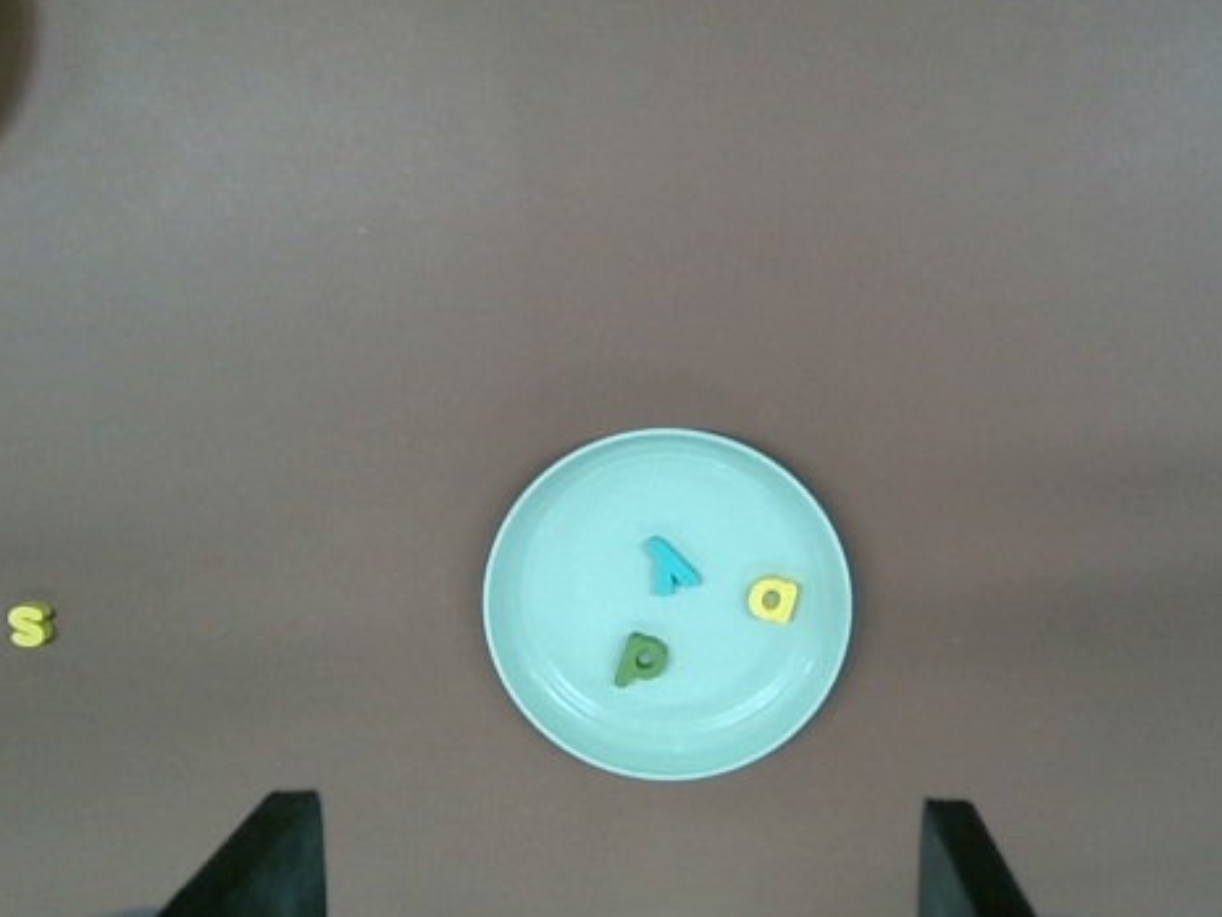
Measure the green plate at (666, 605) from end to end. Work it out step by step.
Actual size ≈ 19.8 cm
Edges: (484, 605), (852, 605)
Size in pixels = 852 - 484 = 368 px
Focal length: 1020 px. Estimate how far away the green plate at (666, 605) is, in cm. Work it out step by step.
Depth = focal length × actual size / size in pixels = 1020 × 19.8 / 368 = 54.9 cm
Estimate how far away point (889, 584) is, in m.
0.567
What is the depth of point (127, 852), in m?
0.610
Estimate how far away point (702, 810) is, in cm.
59.6
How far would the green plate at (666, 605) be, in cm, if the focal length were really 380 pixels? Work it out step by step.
Depth = focal length × actual size / size in pixels = 380 × 19.8 / 368 = 20.4 cm
